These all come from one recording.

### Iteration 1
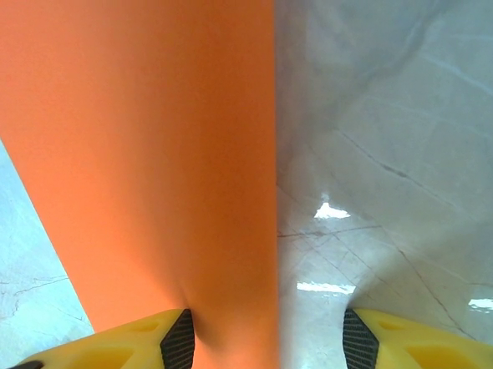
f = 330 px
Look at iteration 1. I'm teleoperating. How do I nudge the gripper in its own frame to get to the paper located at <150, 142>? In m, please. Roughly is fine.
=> Left 0.03 metres, up 0.05 metres and forward 0.01 metres

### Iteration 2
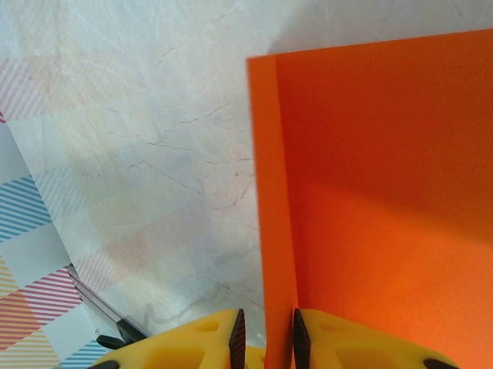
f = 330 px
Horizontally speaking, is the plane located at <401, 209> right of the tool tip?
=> Yes

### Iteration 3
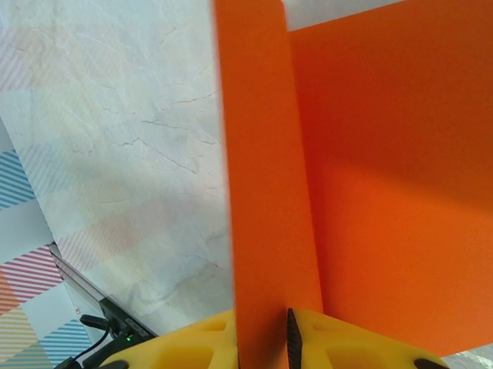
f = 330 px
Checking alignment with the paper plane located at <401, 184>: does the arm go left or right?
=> Right

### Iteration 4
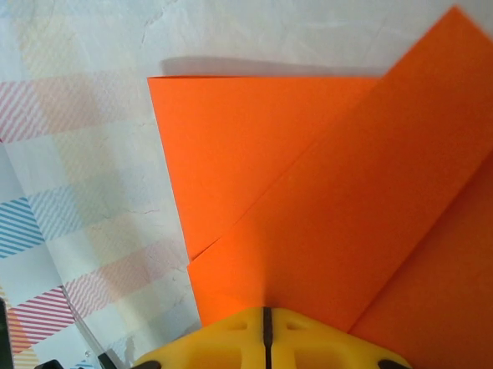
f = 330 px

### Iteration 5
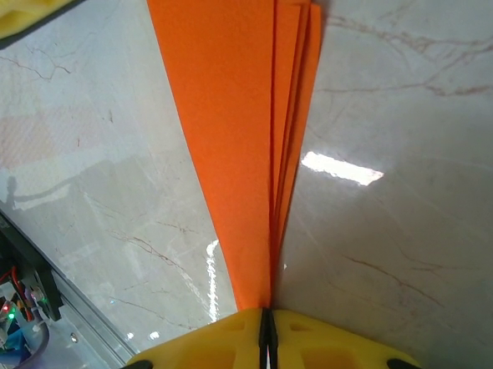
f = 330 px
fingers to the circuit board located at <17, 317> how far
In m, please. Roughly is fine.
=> 0.40 metres
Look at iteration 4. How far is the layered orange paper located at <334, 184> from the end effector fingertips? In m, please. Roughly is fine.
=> 0.05 metres

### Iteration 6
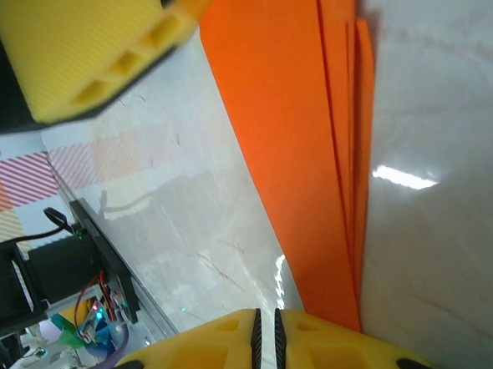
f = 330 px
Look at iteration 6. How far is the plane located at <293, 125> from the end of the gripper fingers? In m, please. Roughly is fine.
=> 0.06 metres
